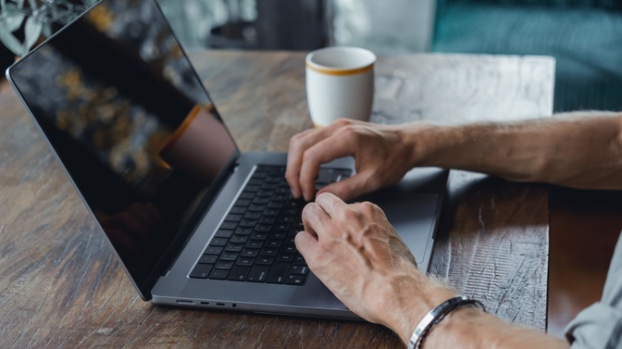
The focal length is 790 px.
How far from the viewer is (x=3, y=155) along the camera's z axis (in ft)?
4.03

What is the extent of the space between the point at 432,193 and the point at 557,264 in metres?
0.97

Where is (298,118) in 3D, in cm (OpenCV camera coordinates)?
(-2, -9, 134)

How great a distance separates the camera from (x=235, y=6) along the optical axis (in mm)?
2770

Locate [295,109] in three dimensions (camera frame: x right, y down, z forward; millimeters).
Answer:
(-27, -113, 1379)

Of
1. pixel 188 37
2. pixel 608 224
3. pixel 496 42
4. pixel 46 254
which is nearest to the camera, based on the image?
pixel 46 254

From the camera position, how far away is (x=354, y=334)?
2.64 ft

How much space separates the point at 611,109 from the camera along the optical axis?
6.64 ft

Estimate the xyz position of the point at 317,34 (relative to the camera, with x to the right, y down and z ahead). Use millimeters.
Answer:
(23, -469, 2639)

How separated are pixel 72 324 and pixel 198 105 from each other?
1.36 feet

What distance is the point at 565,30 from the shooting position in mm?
2245

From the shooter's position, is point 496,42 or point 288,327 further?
point 496,42

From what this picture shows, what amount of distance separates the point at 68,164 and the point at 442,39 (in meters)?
1.62

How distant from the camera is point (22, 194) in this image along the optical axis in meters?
1.11

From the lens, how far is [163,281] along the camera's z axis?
87cm

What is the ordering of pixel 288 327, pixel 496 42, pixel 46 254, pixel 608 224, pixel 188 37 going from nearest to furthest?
1. pixel 288 327
2. pixel 46 254
3. pixel 608 224
4. pixel 496 42
5. pixel 188 37

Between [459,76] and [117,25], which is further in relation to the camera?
[459,76]

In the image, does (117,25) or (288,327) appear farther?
(117,25)

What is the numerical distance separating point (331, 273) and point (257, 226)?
0.17 metres

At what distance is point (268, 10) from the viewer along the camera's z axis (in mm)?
2619

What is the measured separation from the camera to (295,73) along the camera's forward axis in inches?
60.3

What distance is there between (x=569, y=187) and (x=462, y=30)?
1.18m

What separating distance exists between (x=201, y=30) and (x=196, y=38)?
4cm
